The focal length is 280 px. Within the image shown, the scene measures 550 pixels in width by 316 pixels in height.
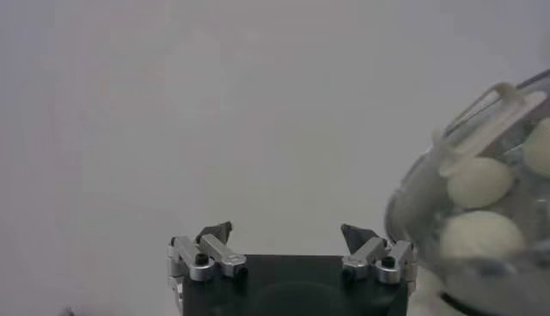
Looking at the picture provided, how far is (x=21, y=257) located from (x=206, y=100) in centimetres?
56.3

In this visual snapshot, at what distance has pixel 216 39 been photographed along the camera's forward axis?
1.932 ft

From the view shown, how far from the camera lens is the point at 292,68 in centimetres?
57.0

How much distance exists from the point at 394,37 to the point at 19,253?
0.944 meters

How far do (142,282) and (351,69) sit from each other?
2.159ft

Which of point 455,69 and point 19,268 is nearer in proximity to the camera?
point 455,69

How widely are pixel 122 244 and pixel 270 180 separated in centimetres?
37.1

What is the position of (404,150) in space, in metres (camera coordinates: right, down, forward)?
(0.263, -0.018, 0.579)

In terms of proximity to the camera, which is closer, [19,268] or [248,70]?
[248,70]

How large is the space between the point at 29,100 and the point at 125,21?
26.3 centimetres

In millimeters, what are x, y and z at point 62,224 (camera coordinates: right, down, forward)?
(-484, 147, 632)

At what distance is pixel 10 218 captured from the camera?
24.98 inches

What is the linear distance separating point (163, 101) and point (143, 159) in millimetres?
135

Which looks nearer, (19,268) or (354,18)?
(354,18)

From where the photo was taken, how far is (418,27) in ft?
1.802

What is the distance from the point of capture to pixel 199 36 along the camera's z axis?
59.0 cm

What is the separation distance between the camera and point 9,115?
1.965 feet

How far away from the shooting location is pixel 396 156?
582mm

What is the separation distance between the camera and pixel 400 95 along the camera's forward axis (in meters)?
0.566

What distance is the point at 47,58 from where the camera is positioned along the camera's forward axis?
1.909ft

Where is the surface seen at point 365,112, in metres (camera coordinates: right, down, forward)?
(0.181, -0.094, 0.572)
